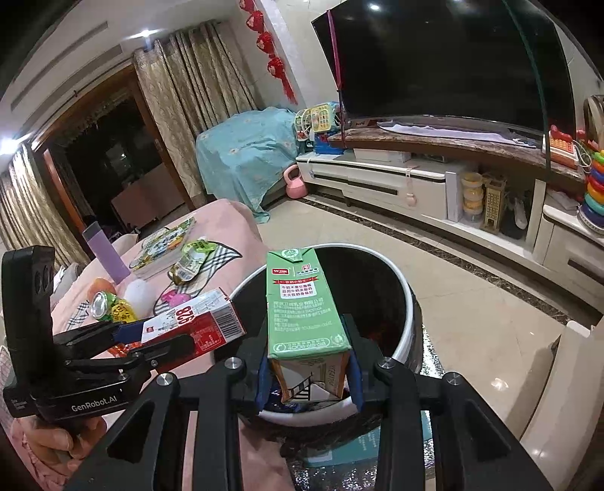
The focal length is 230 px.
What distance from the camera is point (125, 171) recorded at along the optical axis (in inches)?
105.50

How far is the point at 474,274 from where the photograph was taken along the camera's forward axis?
0.721m

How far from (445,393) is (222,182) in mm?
2016

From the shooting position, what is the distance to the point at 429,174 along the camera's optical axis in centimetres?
79.1

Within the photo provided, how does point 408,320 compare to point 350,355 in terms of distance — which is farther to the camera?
point 408,320

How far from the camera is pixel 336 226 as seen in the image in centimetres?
130.5

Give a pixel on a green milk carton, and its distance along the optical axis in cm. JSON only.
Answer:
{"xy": [304, 306], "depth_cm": 10.7}

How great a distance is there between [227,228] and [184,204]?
3.540m

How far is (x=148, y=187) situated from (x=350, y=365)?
13.488ft

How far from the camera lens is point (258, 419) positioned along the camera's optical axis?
16.2 cm

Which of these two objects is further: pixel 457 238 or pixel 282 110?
pixel 282 110

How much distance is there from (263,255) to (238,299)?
18.6 cm

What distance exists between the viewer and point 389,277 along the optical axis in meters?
0.218

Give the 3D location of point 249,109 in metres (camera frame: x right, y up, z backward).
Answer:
(-0.655, 1.701, -2.186)

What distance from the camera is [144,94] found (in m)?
1.480

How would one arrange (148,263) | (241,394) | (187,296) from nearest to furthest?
(241,394) < (187,296) < (148,263)

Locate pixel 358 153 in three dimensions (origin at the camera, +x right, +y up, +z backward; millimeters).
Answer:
(274, 559, -1121)

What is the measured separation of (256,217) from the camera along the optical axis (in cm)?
169.6
